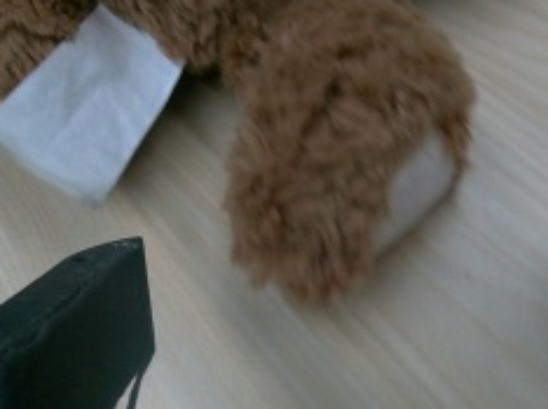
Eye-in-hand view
Could you tell me how long the white tag is in the real world?
(A) 5.8cm
(B) 9.6cm
(A)

What's the grasp width for the white tag?
(A) 27.7cm
(B) 3.9cm
(C) 7.5cm
(D) 14.4cm
(B)

